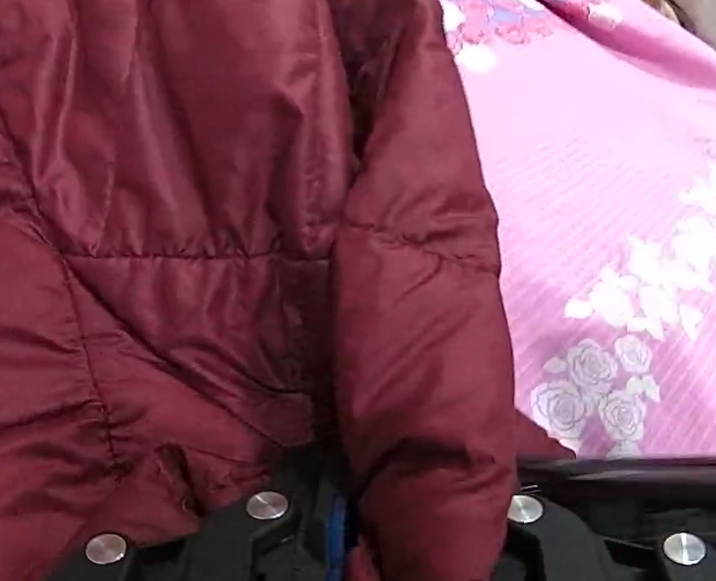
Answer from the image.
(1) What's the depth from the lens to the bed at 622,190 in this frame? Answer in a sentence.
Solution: The bed at 622,190 is at a depth of 292 millimetres.
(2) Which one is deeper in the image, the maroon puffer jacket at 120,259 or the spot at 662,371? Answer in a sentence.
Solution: Given the spot at 662,371 and the maroon puffer jacket at 120,259, the farther one from the lens is the spot at 662,371.
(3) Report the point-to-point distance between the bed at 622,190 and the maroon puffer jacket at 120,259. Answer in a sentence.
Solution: The straight-line distance between the bed at 622,190 and the maroon puffer jacket at 120,259 is 281 millimetres.
